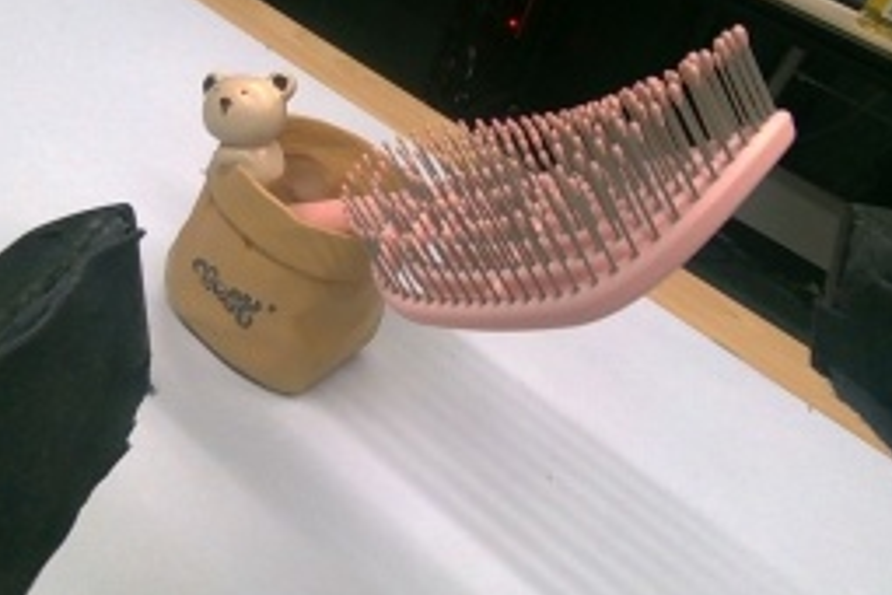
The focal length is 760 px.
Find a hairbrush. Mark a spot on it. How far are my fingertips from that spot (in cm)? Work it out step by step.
Where the fingertips would meet: at (477, 244), depth ≈ 11.2 cm
Hairbrush: at (529, 215), depth ≈ 16.9 cm
Forward = object depth − fingertip depth = 16.9 − 11.2 = 5.7 cm
Right of the fingertips ≈ 1.6 cm
Down from the fingertips ≈ -0.2 cm
Distance = √(forward² + right² + down²) = √(5.7² + 1.6² + (-0.2)²) = 5.9 cm
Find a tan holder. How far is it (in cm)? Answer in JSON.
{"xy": [267, 278], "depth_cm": 25.3}
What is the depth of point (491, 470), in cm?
28.2
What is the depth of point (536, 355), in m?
0.349
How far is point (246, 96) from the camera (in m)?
0.245
